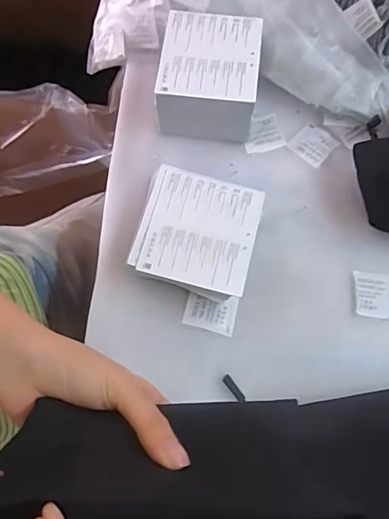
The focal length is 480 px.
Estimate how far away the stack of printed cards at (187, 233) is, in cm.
41.6
